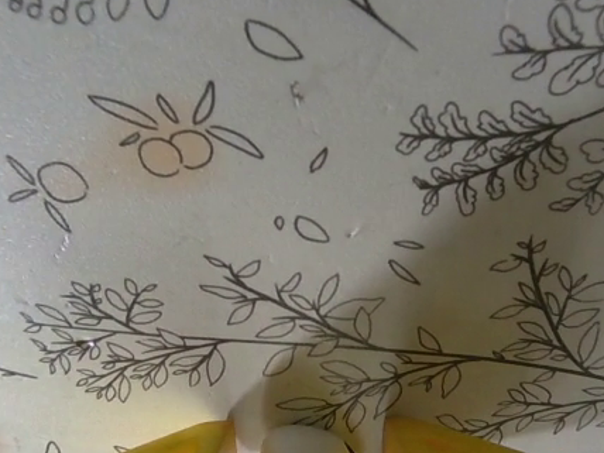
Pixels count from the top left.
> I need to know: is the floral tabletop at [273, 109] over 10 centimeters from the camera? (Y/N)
N.
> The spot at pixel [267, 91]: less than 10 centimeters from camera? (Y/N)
Y.
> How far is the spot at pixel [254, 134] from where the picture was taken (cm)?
6.3 centimeters.
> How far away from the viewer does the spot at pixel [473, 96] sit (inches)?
2.4 inches.
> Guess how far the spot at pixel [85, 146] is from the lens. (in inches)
2.5 inches.
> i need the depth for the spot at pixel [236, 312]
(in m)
0.077 meters.
